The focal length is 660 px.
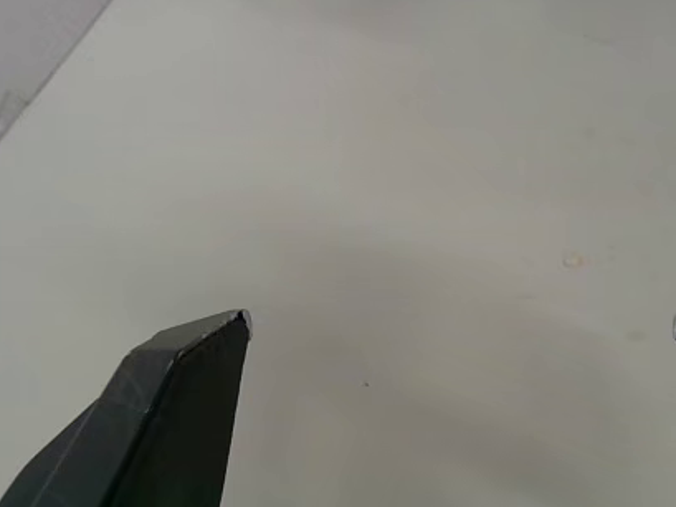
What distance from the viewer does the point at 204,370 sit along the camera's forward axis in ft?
0.270

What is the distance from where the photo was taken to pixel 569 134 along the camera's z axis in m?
0.196

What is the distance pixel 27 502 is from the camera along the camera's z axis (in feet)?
0.202

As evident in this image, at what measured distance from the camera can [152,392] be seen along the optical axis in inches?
2.77

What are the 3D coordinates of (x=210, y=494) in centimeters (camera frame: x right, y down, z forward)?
(-1.6, 3.1, 8.3)

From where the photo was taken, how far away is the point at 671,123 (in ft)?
0.620

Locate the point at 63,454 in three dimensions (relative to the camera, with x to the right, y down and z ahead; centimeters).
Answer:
(-2.6, 2.0, 6.5)

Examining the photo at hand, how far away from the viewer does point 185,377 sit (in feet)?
0.248

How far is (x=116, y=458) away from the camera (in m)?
0.063

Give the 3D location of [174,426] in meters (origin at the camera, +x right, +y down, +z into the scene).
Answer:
(-0.018, 0.019, 0.071)

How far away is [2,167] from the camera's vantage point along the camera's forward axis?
0.269m

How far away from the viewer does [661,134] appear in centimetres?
18.8
